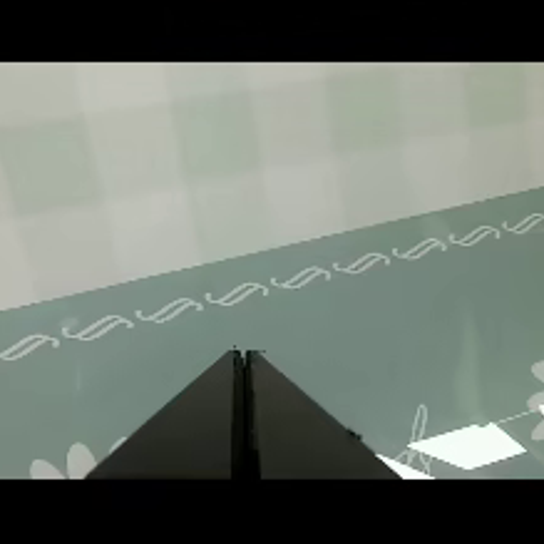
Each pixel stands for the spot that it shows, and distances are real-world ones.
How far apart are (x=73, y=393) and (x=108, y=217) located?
8.5 centimetres

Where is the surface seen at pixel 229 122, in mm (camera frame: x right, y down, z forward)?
(-20, -71, 283)

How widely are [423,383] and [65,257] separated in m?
0.205

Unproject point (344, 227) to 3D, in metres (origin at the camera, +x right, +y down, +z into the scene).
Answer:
(0.037, -0.023, 0.310)

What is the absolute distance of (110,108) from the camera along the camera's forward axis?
0.871 ft

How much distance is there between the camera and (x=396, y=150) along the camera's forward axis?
31.3 centimetres

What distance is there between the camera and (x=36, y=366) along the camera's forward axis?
272 mm

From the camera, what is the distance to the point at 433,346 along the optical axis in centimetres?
33.8

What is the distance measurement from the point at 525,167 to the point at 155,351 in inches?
8.93

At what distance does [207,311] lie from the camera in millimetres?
294

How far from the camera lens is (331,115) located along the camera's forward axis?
0.299m

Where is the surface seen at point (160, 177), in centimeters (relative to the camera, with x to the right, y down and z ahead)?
(-5.2, -4.4, 27.7)

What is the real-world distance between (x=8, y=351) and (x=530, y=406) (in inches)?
11.68

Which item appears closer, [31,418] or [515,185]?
[31,418]

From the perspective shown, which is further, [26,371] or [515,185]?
[515,185]

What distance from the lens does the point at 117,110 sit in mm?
267

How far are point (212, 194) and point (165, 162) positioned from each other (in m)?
0.027

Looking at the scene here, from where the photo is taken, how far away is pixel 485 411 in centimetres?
35.6

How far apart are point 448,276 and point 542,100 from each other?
110 millimetres

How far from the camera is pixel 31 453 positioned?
27.7cm

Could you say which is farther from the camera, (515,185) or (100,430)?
(515,185)
